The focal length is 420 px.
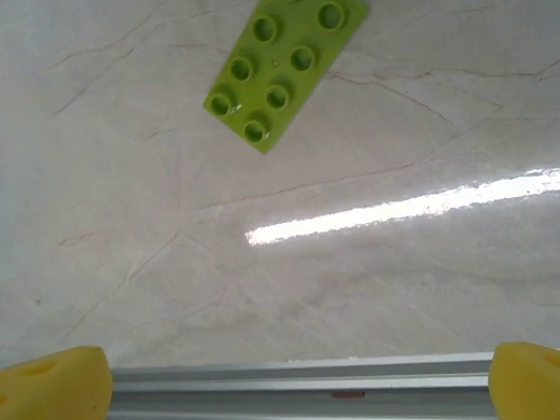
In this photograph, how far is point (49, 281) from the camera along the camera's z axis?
261 millimetres

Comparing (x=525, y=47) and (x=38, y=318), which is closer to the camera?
(x=525, y=47)

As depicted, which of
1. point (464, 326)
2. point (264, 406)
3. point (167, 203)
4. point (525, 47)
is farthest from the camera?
point (264, 406)

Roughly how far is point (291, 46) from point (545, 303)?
13.8cm

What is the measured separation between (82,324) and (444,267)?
22.0 centimetres

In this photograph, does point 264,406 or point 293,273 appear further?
point 264,406

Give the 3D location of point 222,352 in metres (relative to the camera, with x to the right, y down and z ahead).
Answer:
(-0.032, 0.080, 0.237)

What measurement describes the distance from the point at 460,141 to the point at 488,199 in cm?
2.5

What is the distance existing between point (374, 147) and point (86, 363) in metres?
0.12

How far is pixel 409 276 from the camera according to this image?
177 millimetres

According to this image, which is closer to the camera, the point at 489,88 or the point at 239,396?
the point at 489,88

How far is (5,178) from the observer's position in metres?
0.23

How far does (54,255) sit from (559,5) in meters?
0.26

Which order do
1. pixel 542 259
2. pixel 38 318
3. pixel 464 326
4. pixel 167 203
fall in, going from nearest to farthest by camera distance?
pixel 542 259 < pixel 464 326 < pixel 167 203 < pixel 38 318

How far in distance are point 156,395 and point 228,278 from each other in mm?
138

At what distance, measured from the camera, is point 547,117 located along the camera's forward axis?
0.14 meters

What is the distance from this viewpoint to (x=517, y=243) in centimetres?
15.6

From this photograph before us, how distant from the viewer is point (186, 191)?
19.6 centimetres

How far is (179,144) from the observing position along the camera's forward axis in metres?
0.19

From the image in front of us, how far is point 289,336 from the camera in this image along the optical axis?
215mm

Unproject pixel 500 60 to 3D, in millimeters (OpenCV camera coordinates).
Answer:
(71, -48, 133)

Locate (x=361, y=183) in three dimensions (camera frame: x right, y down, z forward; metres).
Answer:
(0.032, -0.010, 0.167)

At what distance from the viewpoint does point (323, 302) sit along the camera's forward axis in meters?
0.20
